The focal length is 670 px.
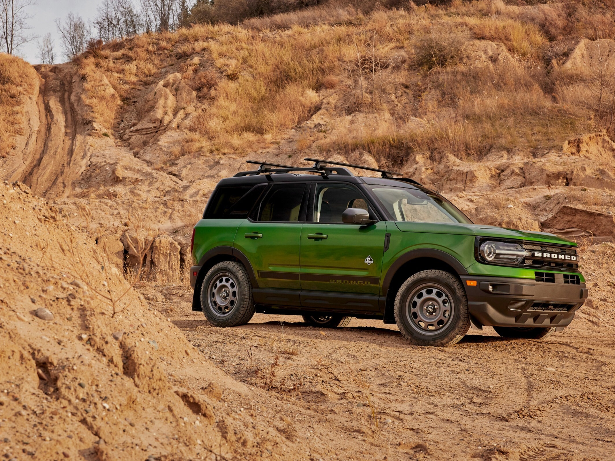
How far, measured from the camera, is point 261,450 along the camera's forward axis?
3.82m

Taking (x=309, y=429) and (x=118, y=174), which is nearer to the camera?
(x=309, y=429)

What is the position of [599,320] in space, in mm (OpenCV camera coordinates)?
(5084, 1563, 11716)

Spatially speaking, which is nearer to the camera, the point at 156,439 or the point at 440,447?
the point at 156,439

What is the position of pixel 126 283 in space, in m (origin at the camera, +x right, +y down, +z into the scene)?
(-1.58, 0.47, 5.81)

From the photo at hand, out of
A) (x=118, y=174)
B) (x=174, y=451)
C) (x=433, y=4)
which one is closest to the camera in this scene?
(x=174, y=451)

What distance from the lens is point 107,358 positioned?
410cm

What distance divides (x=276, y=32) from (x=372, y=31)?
5.87 metres

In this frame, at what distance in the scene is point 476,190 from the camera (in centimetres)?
1862

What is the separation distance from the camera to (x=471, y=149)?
20748 mm

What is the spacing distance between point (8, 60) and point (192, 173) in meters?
14.4

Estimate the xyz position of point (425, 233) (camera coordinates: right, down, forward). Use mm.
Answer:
(1383, 34, 7854)

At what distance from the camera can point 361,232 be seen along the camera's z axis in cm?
827

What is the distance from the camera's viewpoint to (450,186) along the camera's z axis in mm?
19247

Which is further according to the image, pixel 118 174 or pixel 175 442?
pixel 118 174

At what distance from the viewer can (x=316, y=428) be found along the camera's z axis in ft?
15.0

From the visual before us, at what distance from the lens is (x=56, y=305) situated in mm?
4409

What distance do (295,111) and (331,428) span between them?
22994mm

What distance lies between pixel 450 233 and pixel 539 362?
1689 mm

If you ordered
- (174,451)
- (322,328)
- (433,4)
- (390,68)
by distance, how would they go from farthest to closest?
1. (433,4)
2. (390,68)
3. (322,328)
4. (174,451)

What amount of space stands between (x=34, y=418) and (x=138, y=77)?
102 feet

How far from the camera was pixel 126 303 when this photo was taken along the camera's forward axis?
5183 mm

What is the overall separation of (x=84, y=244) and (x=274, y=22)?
111 ft
